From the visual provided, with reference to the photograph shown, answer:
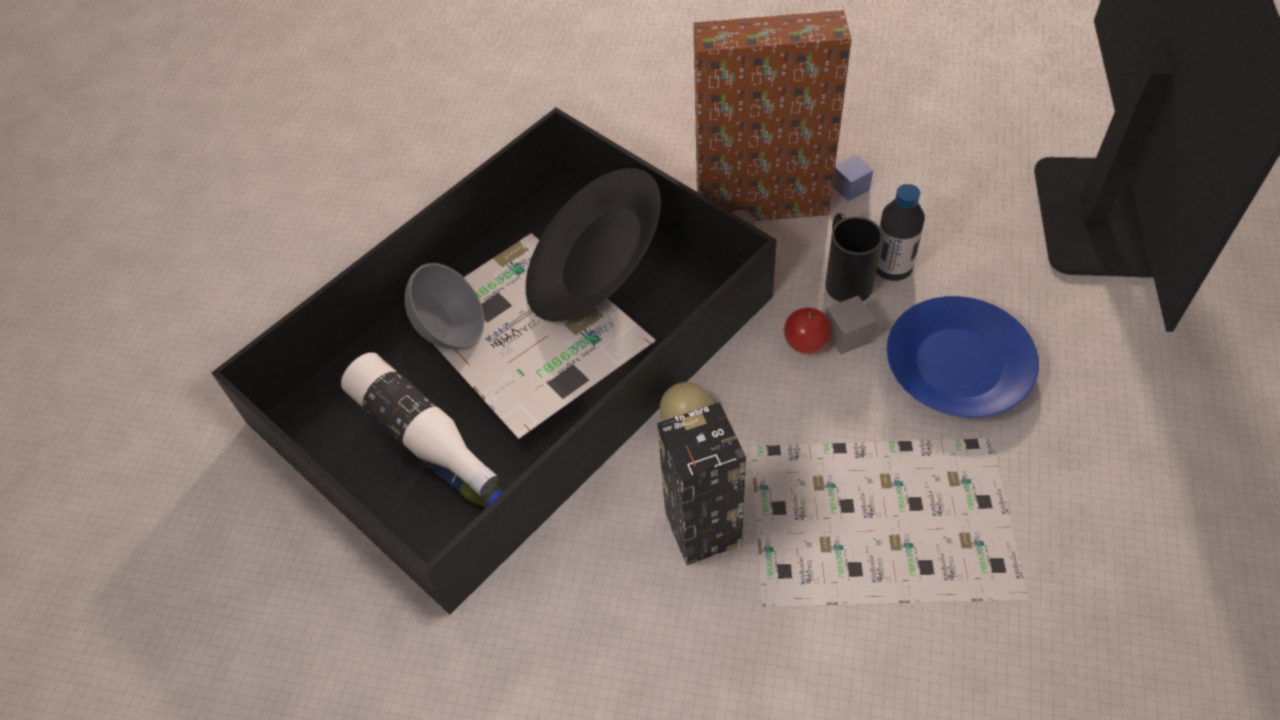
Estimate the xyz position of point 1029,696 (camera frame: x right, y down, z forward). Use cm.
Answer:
(41.5, 35.9, 112.1)

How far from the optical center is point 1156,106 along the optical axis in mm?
1289

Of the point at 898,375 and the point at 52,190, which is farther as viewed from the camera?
the point at 52,190

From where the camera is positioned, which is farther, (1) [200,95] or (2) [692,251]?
(1) [200,95]

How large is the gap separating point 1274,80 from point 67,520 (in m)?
1.433

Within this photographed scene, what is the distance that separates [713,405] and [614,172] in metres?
0.452

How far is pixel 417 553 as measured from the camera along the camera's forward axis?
1255 millimetres

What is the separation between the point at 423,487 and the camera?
130.5 cm

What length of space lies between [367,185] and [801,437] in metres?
0.779

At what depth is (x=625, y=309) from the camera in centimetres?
144.5

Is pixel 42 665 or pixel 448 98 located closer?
pixel 42 665

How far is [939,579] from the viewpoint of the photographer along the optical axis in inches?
47.26

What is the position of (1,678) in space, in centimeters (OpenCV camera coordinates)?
(-72.9, 36.3, 120.0)

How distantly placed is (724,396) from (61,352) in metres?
0.923

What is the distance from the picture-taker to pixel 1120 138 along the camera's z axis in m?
1.343

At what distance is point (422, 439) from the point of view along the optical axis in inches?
48.53

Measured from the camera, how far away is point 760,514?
1.260 meters
